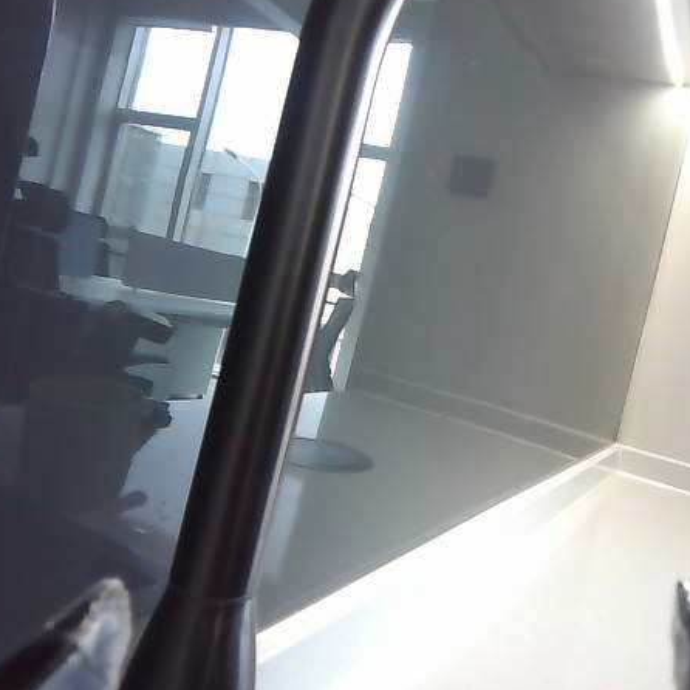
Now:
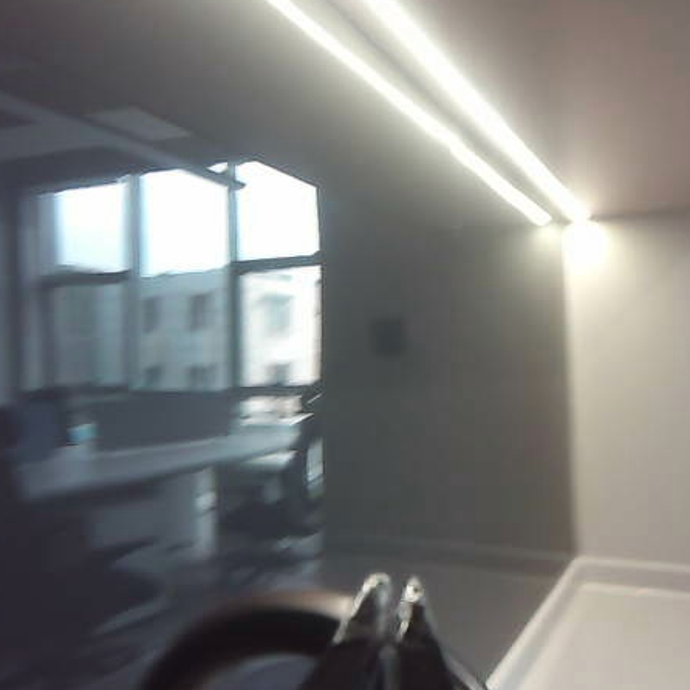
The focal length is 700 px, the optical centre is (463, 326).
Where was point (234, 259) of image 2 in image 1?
out of view
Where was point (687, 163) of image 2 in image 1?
out of view
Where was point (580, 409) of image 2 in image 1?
[664, 293]
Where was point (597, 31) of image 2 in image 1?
out of view
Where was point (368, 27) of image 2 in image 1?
out of view
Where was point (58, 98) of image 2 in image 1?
out of view
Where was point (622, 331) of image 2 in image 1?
out of view
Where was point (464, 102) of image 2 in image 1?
out of view
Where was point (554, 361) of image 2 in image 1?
[656, 226]
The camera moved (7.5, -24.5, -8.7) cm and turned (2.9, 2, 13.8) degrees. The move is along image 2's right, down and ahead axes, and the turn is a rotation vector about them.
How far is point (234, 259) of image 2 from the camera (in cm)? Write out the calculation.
In image 1: out of view, so can't triangulate
Depth ≈ 49.6 cm
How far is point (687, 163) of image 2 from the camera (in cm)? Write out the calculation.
In image 1: out of view, so can't triangulate
Depth ≈ 103.6 cm
